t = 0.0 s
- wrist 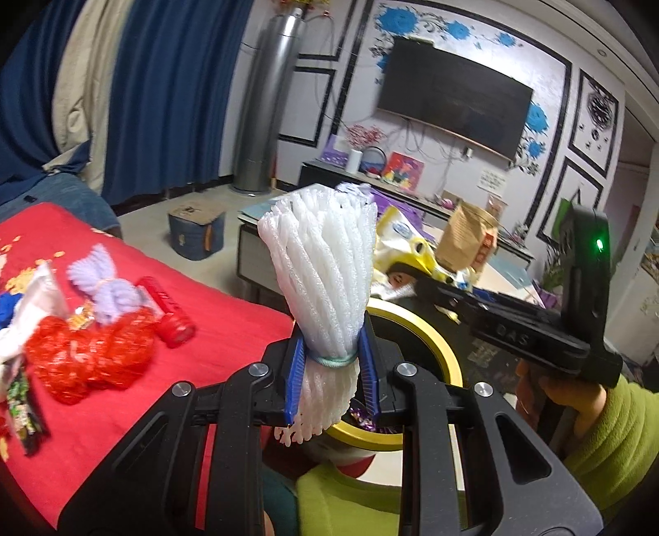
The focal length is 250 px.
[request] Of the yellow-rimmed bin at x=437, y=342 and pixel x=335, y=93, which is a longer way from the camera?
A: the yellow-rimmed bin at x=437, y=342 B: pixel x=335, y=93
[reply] B
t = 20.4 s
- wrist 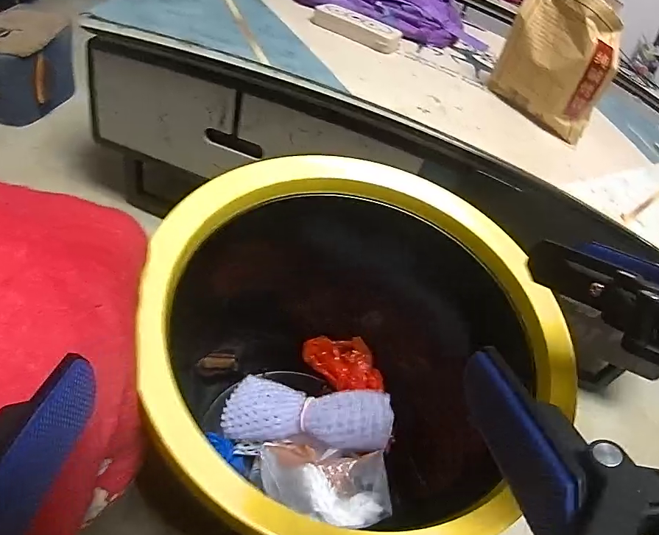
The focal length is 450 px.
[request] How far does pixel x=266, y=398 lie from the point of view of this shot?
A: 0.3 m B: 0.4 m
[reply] B
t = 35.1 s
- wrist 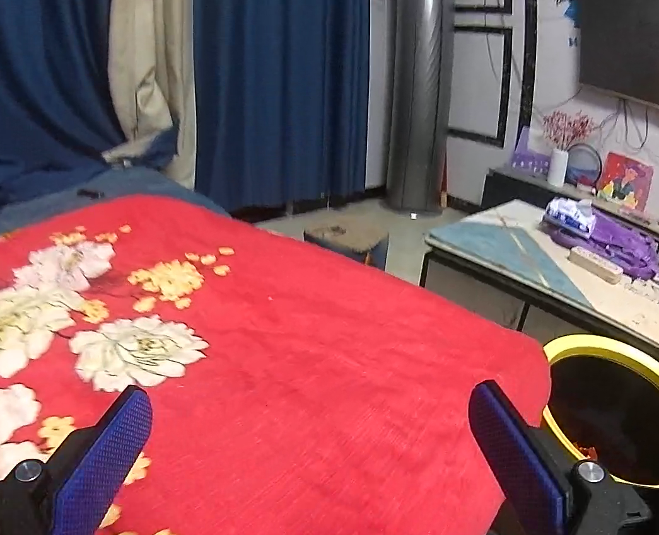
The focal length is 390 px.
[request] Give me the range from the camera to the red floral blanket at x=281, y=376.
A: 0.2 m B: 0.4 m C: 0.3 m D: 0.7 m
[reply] C
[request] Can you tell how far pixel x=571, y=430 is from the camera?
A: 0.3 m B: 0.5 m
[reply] B
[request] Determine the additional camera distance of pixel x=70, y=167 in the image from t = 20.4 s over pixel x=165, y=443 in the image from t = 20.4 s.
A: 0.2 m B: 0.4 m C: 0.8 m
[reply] C
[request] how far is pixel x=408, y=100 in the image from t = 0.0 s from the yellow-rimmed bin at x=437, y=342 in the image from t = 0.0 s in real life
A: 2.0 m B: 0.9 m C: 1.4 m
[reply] A
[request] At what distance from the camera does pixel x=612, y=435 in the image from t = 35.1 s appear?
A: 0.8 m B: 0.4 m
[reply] B
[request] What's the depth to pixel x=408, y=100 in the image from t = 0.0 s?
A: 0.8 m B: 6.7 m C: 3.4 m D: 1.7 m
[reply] D
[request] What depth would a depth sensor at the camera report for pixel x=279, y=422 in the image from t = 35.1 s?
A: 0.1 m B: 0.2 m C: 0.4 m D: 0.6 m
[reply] B
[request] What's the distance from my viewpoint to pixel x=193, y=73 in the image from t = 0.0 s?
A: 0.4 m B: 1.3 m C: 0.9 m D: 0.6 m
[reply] B
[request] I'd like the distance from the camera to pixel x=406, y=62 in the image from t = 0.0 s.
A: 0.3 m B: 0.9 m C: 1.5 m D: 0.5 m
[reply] C
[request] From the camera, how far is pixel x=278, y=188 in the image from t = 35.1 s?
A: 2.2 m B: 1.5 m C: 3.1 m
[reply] A
